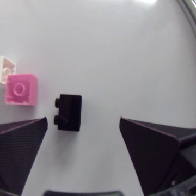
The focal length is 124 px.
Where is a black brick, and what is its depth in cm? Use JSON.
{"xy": [67, 112], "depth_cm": 10.4}
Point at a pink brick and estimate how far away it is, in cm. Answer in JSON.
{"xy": [21, 88], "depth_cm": 11.9}
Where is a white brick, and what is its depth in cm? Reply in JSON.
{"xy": [1, 70], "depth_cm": 11.0}
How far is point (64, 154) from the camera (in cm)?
12.5
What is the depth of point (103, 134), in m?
0.130
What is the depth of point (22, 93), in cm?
11.6
